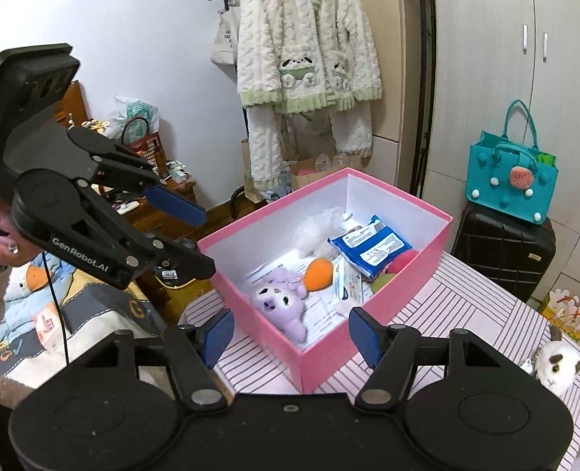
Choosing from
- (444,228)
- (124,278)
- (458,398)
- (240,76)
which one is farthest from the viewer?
(240,76)

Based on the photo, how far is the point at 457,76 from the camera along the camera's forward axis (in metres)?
0.719

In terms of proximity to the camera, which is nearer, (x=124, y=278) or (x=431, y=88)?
(x=124, y=278)

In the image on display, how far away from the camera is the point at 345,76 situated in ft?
3.044

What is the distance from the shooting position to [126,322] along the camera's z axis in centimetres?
68.5

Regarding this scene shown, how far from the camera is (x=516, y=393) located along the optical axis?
4.5 centimetres

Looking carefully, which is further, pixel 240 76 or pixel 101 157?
pixel 240 76

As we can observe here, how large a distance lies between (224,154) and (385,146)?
83.2 centimetres

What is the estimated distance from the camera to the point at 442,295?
14.74 inches

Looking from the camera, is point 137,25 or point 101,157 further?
point 137,25

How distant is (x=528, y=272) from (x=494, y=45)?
727mm

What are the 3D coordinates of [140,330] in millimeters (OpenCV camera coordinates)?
(-439, 275, 730)

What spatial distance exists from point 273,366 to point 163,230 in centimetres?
89.0

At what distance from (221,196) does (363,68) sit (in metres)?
1.032

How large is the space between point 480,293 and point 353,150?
3.125 ft

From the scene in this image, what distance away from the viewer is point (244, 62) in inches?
29.28

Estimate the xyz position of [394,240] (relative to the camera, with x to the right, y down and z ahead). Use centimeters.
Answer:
(16.1, 0.7, 42.1)

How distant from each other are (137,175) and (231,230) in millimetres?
184

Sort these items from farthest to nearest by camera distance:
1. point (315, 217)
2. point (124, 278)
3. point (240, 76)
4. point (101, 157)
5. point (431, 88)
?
1. point (431, 88)
2. point (240, 76)
3. point (315, 217)
4. point (101, 157)
5. point (124, 278)

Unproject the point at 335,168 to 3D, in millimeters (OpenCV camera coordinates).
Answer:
(179, -266, 1111)

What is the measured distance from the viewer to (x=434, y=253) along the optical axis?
0.345 meters

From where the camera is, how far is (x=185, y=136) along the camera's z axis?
1.293m

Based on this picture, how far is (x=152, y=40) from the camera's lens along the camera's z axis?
95.2cm
